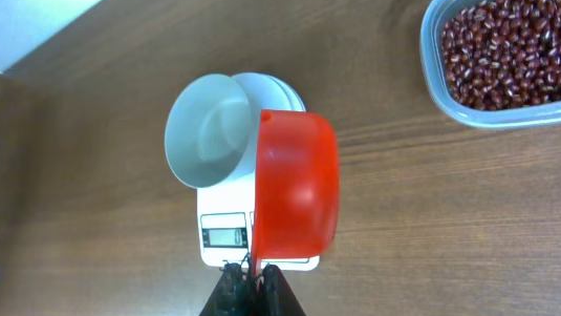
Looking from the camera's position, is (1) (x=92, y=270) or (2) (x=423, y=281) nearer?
(2) (x=423, y=281)

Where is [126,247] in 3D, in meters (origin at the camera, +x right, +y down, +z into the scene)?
(-0.240, 0.138, 0.513)

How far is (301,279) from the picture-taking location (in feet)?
1.195

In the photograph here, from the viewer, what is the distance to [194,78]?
1.604 feet

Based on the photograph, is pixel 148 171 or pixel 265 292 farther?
pixel 148 171

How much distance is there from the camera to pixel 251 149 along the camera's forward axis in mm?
321

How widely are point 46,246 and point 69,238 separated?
8.6 centimetres

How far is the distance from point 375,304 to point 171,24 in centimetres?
48.6

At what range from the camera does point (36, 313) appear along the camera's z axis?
0.621m

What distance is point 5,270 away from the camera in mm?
706

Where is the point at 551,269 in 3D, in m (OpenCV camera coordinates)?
(0.203, 0.084, 0.268)

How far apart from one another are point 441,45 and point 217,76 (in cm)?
20.4

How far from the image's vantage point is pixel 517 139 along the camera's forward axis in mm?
289

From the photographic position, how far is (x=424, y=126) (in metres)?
0.326

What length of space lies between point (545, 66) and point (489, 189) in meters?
0.102

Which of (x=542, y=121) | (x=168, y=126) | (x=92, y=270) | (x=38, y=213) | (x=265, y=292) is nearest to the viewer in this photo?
(x=265, y=292)

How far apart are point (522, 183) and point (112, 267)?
54.2 centimetres

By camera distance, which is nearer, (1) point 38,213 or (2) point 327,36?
(2) point 327,36

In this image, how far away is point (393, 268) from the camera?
0.322 meters

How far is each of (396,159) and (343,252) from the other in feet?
0.348

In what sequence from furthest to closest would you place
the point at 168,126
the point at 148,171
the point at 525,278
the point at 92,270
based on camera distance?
1. the point at 92,270
2. the point at 148,171
3. the point at 168,126
4. the point at 525,278

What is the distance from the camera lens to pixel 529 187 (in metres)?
0.281

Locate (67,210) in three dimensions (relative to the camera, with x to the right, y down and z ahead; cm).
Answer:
(-40.0, 9.9, 61.1)
